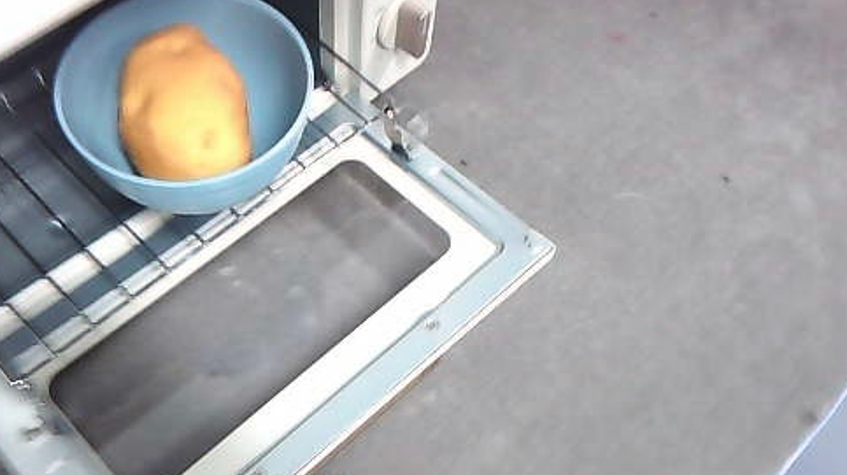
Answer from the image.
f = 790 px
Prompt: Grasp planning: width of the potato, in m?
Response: 0.064m.

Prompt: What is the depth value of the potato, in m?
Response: 0.394m.

